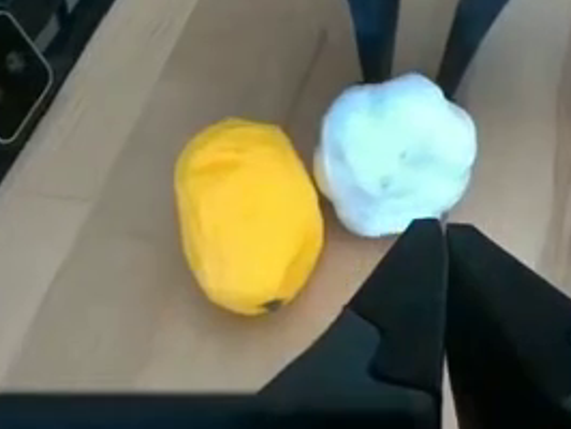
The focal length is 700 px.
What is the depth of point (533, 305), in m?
0.076
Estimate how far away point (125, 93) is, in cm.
31.5
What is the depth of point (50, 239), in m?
0.270
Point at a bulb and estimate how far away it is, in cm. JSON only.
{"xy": [396, 153], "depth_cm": 22.9}
